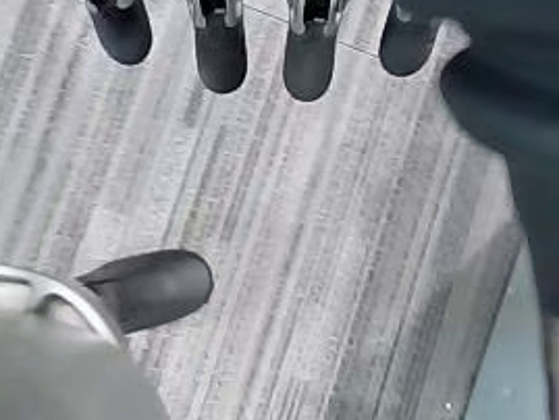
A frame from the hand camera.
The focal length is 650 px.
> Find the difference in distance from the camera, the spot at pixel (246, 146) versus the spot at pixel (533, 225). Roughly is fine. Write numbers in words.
fifty-two centimetres
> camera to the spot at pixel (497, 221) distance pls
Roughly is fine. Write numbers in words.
sixty-two centimetres
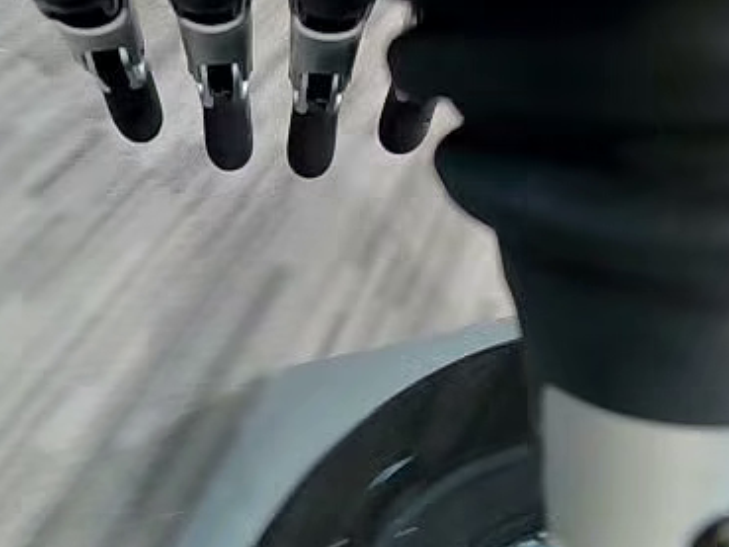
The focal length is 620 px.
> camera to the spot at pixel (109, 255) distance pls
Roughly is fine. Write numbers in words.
sixty-one centimetres
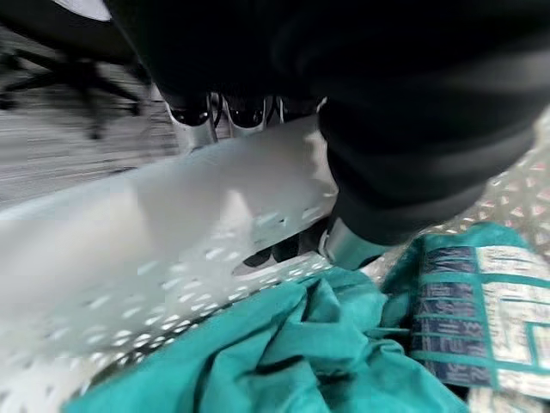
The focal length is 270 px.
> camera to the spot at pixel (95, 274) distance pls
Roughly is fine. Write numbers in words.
eight centimetres
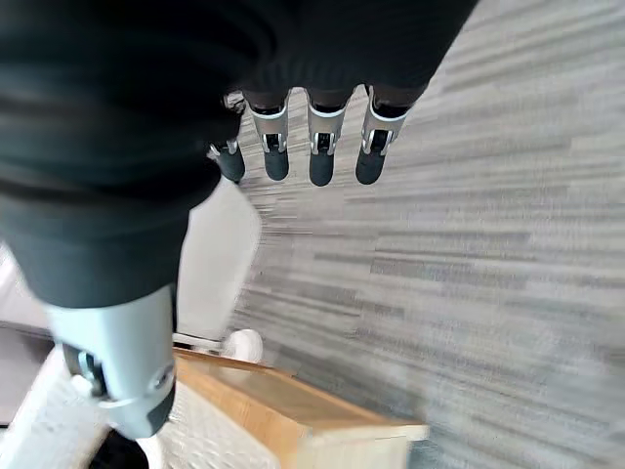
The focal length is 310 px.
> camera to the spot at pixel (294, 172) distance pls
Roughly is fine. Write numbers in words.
one hundred fourteen centimetres
